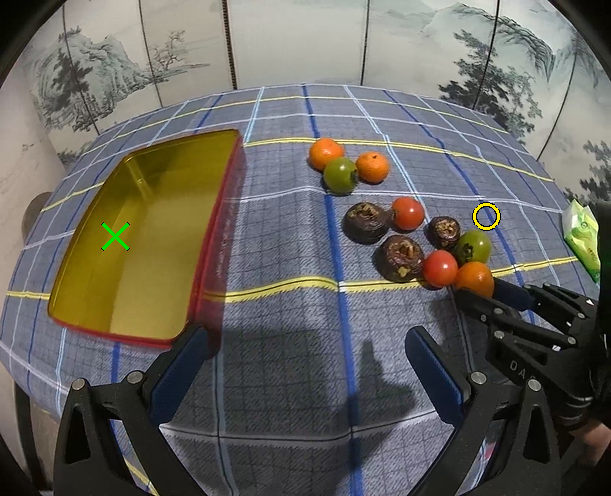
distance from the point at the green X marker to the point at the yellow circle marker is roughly 453mm
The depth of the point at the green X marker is 211mm.
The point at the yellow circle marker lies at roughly 227mm from the camera.
